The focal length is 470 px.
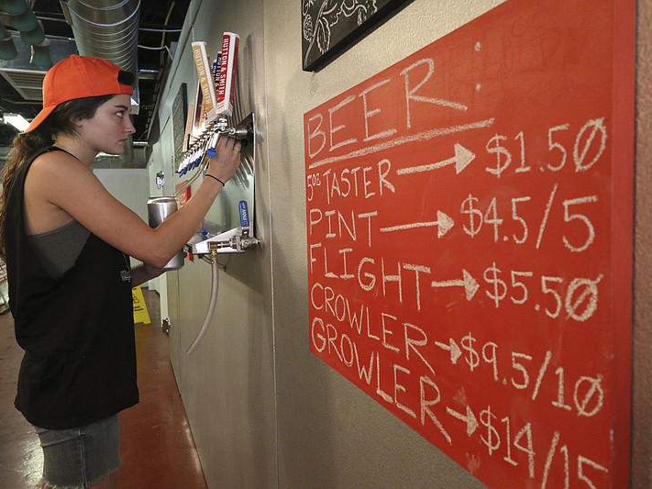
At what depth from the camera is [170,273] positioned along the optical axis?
467 cm

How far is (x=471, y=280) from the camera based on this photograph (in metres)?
0.62

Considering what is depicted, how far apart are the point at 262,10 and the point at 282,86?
0.33 meters

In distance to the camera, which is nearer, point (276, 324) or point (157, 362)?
point (276, 324)

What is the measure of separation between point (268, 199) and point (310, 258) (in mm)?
412

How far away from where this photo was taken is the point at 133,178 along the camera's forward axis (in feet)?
35.0

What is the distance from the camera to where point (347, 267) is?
963 millimetres

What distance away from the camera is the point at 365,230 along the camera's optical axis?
88 centimetres

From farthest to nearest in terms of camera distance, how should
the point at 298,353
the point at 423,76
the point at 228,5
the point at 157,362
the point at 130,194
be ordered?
the point at 130,194, the point at 157,362, the point at 228,5, the point at 298,353, the point at 423,76

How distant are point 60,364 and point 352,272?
96 centimetres

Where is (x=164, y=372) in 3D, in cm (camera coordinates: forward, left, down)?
(463, 162, 129)

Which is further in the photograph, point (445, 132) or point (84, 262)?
point (84, 262)

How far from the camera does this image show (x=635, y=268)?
0.43 meters

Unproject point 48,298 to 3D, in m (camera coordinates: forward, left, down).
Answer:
(1.31, 0.80, 0.16)

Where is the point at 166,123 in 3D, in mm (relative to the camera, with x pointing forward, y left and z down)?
(4576, 1585, -1201)

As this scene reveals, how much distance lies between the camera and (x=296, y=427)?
1297mm

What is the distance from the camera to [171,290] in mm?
4686

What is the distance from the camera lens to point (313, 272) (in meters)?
1.13

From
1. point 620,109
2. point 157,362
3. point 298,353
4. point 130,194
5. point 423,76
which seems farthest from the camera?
point 130,194

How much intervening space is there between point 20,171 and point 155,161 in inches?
239

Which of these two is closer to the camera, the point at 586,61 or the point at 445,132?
the point at 586,61

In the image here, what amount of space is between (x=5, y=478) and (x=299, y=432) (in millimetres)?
2596

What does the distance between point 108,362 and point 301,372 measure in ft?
1.98
